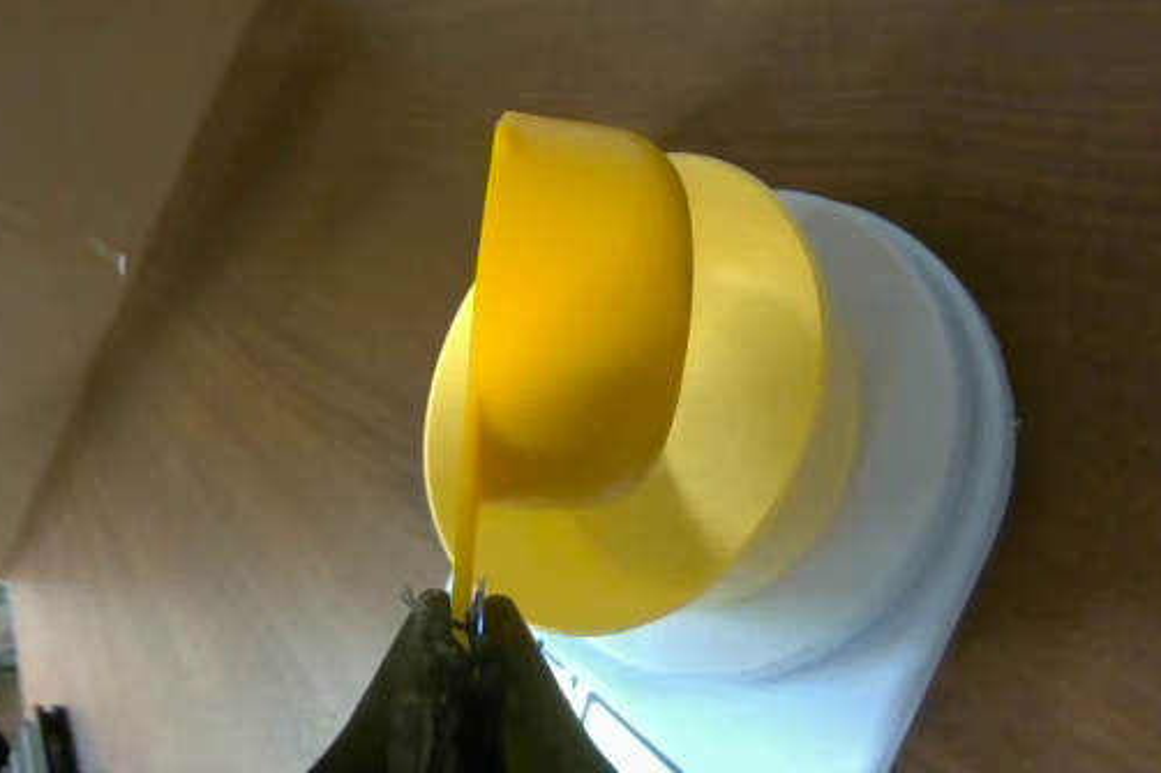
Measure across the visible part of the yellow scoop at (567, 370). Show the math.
Actual size ≈ 2.9 cm
Edge pixels: (471, 360), (680, 383)
Size in pixels = √((680 - 471)² + (383 - 360)²) = 210 px
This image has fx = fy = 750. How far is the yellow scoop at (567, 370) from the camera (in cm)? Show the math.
Distance from the camera = focal length · actual size / size in pixels = 750 · 2.9 / 210 = 10.4 cm
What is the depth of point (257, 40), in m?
0.82
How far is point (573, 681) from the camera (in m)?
0.23
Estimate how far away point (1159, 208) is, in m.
0.18
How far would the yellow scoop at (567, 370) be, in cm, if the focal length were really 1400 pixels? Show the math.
Distance from the camera = focal length · actual size / size in pixels = 1400 · 2.9 / 210 = 19.3 cm
